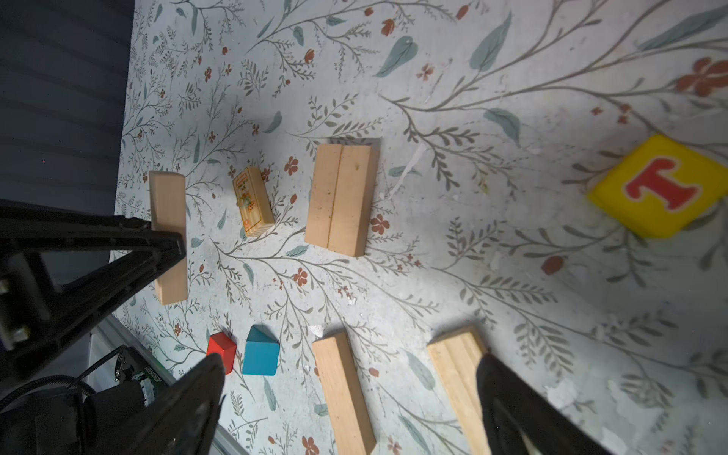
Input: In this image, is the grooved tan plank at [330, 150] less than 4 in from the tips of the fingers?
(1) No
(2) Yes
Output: 1
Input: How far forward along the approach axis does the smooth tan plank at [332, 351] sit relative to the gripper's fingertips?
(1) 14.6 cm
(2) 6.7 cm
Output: 2
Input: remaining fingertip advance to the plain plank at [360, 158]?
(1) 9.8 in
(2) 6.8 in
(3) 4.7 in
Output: 3
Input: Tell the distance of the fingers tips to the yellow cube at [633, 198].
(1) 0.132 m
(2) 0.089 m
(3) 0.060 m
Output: 1
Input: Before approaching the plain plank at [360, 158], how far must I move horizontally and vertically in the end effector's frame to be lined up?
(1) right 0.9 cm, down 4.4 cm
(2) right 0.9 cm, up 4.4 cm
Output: 2
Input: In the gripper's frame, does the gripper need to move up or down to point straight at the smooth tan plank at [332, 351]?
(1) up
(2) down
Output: 2
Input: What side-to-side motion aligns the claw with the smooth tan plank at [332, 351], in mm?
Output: Left 12 mm.
